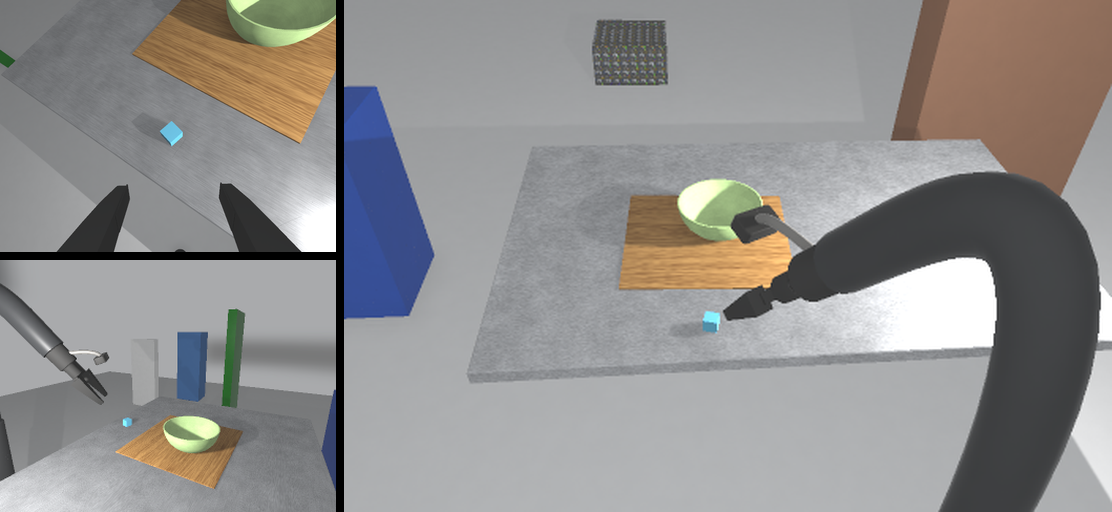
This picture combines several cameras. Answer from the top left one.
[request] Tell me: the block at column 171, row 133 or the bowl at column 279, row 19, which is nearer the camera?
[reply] The block.
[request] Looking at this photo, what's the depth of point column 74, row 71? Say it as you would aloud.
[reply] Thirty-one centimetres.
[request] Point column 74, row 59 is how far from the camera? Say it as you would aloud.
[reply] Thirty-two centimetres.
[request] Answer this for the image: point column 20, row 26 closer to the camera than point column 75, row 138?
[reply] Nope.
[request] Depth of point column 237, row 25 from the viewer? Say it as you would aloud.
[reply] Twenty-four centimetres.
